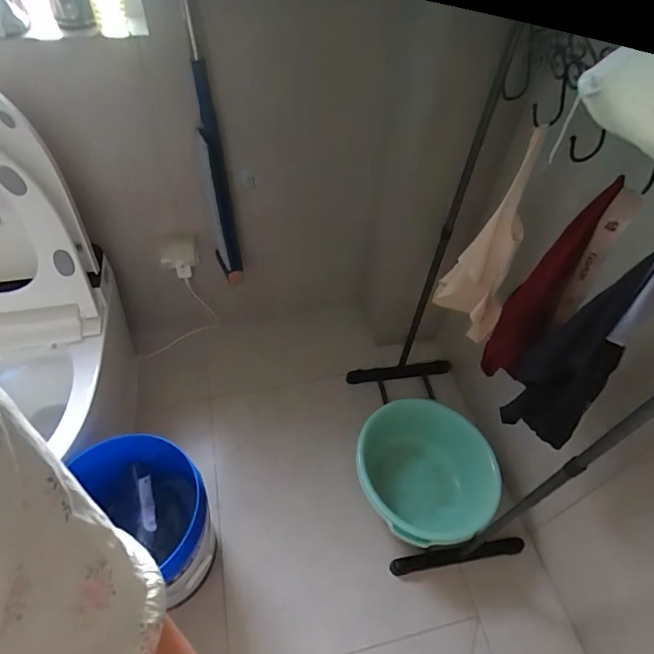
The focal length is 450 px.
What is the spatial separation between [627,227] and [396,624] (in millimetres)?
1040

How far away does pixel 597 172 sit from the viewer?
72.2cm

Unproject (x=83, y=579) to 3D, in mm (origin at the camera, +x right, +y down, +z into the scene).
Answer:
(-117, 121, 215)

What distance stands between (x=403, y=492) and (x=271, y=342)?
68.9 cm

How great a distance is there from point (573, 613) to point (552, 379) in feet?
2.555

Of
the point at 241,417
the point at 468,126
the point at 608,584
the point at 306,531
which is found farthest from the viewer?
the point at 241,417

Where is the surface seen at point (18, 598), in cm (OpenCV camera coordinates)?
(-12.1, 10.7, 17.6)

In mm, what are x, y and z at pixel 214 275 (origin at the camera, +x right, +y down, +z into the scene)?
(-344, -156, 1366)

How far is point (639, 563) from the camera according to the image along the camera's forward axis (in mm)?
933

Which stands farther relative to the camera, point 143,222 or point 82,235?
point 143,222

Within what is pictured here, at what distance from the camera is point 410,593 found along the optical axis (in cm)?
116.5

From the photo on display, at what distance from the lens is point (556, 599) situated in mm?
1154

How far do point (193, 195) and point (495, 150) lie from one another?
0.795 meters

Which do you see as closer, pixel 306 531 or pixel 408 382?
pixel 306 531

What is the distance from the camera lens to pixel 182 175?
1230mm

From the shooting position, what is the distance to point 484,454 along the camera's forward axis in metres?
1.208

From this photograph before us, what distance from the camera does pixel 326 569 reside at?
1.225 meters

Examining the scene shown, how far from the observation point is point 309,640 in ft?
3.634

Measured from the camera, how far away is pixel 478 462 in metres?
1.212

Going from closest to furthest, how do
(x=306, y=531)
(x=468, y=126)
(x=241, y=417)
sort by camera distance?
(x=468, y=126), (x=306, y=531), (x=241, y=417)

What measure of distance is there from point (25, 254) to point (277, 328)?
836mm

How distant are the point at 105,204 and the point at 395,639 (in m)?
1.411

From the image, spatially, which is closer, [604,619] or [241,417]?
[604,619]
